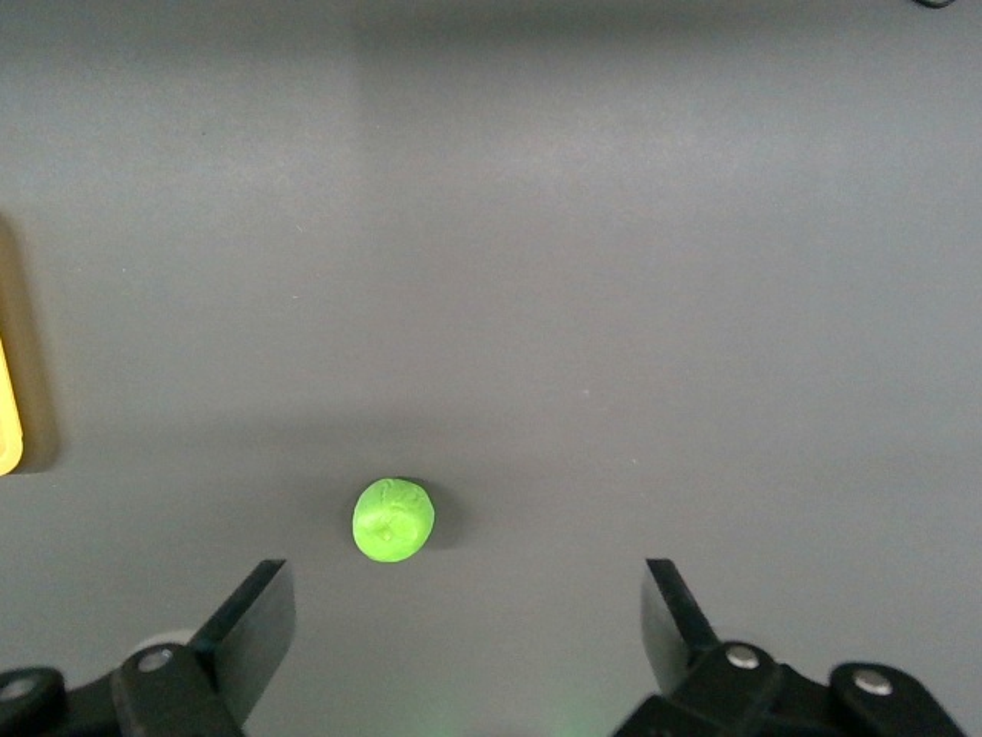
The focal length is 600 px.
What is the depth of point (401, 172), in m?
0.53
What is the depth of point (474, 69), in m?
0.51
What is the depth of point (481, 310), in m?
0.56
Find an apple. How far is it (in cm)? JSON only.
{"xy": [393, 519], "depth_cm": 54.2}
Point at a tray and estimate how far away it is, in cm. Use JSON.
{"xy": [8, 415], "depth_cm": 56.2}
